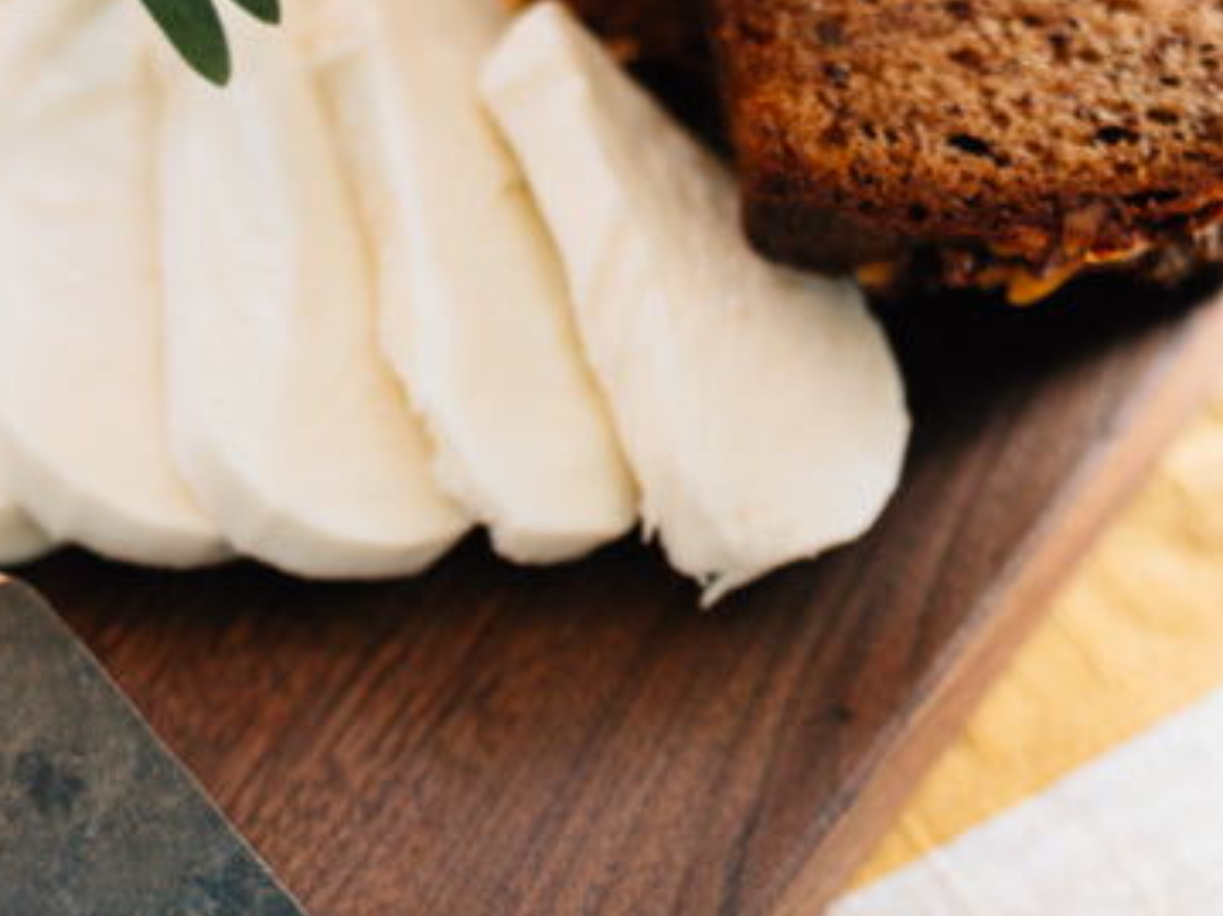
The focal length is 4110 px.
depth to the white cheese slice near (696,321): 50.2 cm
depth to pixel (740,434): 49.9 cm
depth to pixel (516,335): 50.2 cm
